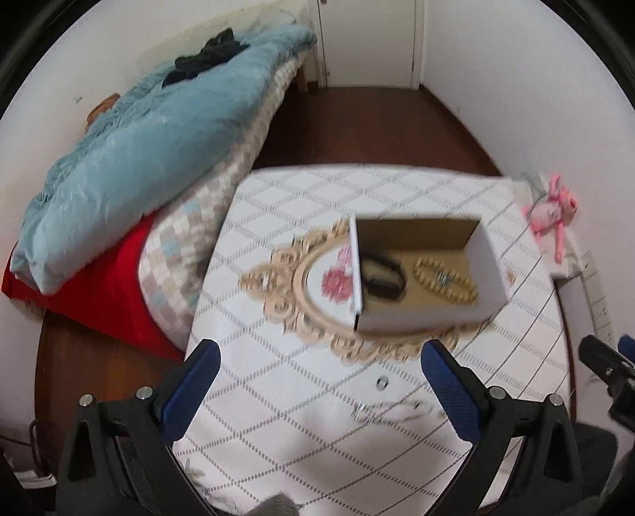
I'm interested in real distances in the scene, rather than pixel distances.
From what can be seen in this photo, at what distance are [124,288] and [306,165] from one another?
3.364 feet

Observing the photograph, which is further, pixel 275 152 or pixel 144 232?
pixel 275 152

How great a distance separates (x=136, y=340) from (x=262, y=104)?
2.418 feet

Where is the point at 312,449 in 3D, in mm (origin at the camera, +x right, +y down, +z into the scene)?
(-8, 197, 215)

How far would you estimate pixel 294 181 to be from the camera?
41.9cm

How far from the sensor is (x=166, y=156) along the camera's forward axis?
1.065 ft

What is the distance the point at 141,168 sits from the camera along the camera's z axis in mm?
297

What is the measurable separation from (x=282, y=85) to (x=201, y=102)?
641 mm

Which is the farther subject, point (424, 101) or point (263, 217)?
point (424, 101)

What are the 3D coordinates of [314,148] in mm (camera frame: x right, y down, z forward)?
(-25, -657, 1204)

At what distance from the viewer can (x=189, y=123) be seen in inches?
14.04

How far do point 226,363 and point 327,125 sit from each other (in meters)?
1.472

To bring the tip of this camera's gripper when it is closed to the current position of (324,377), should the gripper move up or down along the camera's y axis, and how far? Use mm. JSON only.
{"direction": "down", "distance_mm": 87}

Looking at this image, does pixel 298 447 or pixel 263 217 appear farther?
pixel 263 217

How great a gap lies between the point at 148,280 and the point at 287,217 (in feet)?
0.806

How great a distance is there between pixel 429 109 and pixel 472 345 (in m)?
1.904

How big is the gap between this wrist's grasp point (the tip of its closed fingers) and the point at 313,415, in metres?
0.164

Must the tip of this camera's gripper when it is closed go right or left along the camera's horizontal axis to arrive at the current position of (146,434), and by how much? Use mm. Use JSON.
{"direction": "left", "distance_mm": 48}

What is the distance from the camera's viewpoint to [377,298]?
0.969ft

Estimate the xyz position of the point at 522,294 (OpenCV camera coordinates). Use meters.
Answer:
(0.307, 0.038, 0.273)

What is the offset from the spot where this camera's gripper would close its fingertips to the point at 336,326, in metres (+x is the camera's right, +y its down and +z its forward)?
(0.021, 0.033, 0.155)

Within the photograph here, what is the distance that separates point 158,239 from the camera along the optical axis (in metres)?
0.336

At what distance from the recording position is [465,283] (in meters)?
0.289

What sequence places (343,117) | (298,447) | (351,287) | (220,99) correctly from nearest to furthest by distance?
1. (298,447)
2. (351,287)
3. (220,99)
4. (343,117)

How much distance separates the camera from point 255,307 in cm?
30.5

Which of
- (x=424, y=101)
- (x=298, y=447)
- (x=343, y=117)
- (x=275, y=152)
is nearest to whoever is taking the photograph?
(x=298, y=447)

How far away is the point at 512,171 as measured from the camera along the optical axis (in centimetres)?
82.1
